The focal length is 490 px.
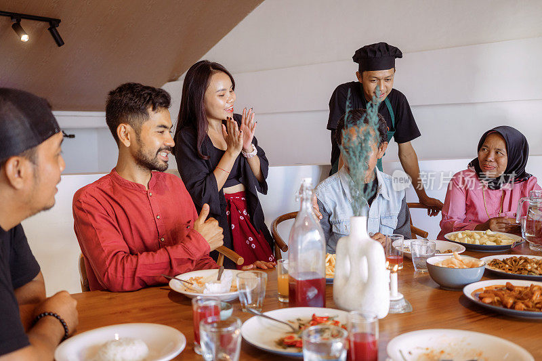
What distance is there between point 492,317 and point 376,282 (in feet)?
1.15

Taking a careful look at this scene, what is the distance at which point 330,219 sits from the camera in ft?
7.87

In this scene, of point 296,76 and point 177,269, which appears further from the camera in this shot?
point 296,76

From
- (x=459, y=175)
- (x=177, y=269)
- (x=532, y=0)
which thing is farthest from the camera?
(x=532, y=0)

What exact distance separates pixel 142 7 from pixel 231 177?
285cm

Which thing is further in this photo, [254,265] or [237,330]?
[254,265]

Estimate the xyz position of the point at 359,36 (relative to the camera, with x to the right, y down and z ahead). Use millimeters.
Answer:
(854, -1394, 4719)

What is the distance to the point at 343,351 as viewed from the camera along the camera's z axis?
0.86 meters

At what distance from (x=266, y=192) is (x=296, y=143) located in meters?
2.54

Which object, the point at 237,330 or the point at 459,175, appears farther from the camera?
the point at 459,175

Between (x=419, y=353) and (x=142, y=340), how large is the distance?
24.3 inches

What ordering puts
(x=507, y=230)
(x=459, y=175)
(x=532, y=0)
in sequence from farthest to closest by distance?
1. (x=532, y=0)
2. (x=459, y=175)
3. (x=507, y=230)

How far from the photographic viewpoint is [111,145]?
7.02 meters

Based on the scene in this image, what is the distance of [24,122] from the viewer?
1.00 metres

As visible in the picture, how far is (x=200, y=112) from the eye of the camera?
261 centimetres

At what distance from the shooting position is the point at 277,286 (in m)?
1.54

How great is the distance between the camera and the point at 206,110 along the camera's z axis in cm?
266

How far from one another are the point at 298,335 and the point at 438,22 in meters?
3.80

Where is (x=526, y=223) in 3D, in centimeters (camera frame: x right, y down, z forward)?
(102, 17, 194)

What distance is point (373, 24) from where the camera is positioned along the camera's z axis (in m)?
4.59

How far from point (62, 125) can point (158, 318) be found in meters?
5.49

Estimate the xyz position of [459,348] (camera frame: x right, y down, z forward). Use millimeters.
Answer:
(409, 364, 1059)

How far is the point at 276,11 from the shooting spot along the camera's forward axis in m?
5.30
